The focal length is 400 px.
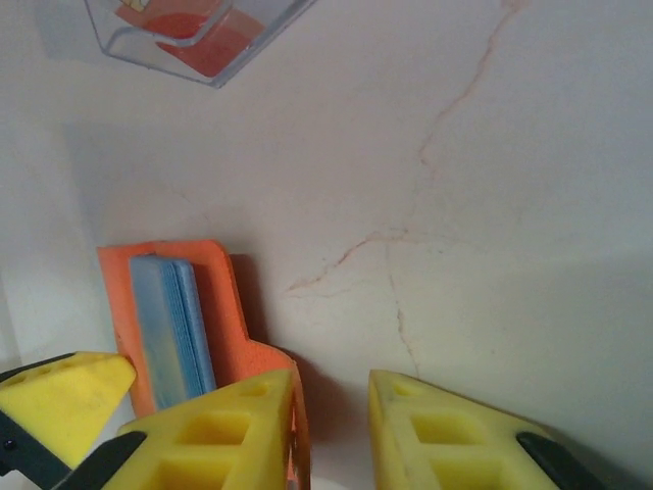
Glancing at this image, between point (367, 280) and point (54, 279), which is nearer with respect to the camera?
point (367, 280)

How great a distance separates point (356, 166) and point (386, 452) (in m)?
0.057

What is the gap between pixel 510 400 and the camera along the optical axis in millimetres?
74

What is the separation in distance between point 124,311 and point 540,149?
19.5cm

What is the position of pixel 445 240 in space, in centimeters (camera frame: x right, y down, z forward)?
(2.3, -0.1, 7.7)

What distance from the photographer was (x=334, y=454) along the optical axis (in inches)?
4.42

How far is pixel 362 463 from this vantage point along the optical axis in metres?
0.105

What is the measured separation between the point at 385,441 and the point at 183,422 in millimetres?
35

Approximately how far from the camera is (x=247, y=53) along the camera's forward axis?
4.18 inches

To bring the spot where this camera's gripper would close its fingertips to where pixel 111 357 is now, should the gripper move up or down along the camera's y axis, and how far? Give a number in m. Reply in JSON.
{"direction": "down", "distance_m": 0.024}

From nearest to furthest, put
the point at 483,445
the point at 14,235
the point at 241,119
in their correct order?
the point at 483,445, the point at 241,119, the point at 14,235

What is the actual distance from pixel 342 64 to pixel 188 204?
8.3 cm

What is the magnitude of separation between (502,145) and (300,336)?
0.240ft

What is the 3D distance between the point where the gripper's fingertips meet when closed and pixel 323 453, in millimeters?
34

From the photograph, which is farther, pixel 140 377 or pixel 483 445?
pixel 140 377

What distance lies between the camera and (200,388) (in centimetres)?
12.7

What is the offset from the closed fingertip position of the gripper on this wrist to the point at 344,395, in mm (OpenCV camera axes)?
(4, 6, 11)

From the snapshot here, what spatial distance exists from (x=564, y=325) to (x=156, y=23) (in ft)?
0.372

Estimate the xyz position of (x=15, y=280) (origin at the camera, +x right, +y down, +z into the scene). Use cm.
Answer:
(-37.4, 4.3, 48.1)

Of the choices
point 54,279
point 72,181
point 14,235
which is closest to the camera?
point 72,181

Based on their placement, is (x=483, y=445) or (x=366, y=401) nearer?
(x=483, y=445)

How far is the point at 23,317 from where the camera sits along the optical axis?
489 millimetres

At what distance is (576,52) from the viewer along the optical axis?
0.058m

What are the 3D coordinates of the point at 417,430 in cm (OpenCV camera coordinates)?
(1.7, 3.3, 7.2)

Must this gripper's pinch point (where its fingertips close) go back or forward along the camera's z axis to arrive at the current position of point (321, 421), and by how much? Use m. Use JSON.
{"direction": "forward", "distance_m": 0.020}

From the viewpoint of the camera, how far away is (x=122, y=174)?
18.4cm

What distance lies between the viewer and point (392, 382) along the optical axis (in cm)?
8.3
